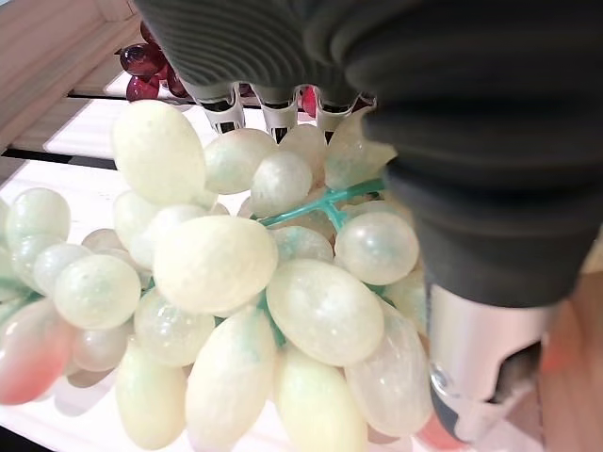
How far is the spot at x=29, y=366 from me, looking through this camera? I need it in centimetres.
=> Around 9.4cm.
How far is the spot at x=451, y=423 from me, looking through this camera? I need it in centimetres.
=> Around 7.3cm.
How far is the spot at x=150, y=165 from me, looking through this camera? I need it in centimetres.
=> Around 8.8cm.
